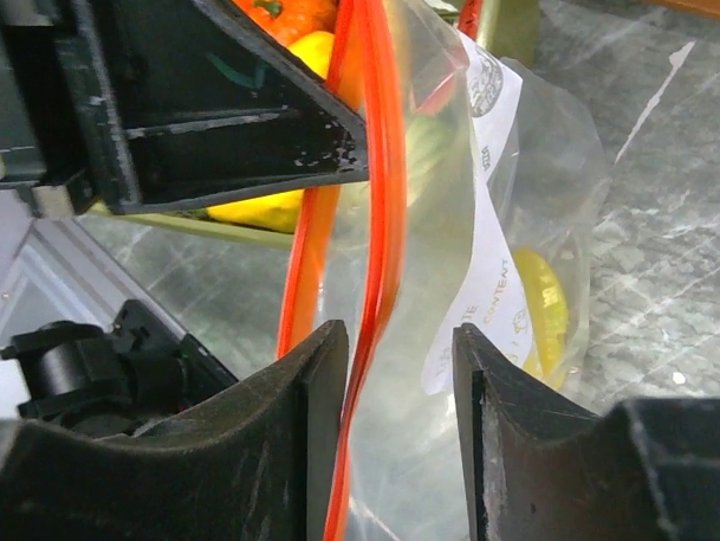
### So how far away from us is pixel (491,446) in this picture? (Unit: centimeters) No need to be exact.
about 8 cm

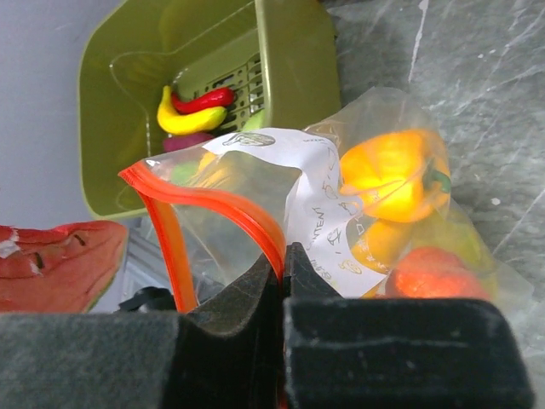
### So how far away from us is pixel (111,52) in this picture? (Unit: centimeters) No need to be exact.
about 57 cm

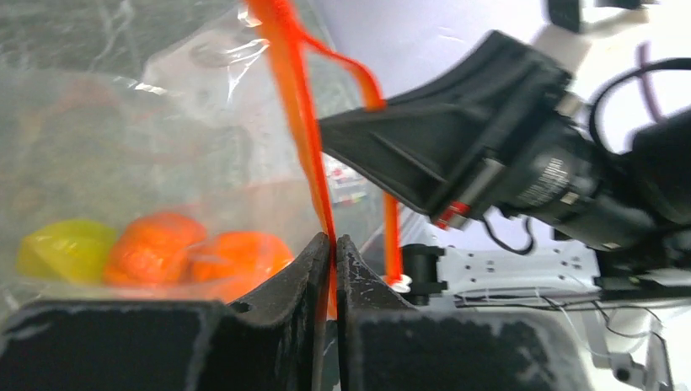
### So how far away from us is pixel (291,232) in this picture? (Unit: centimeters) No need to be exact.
about 52 cm

